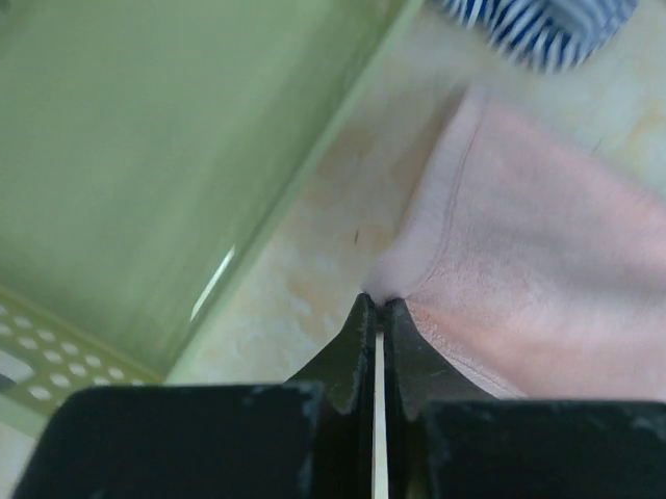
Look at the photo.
> Give the depth of the basket near (142, 156) relative to the camera. Reply in plain English.
Maybe 29.6 centimeters.
> Depth to the surface at (219, 358), please. Reply in plain English.
30.0 centimeters from the camera.
> i need the depth for the surface at (515, 215)
Reply in plain English.
Roughly 29.6 centimeters from the viewpoint.
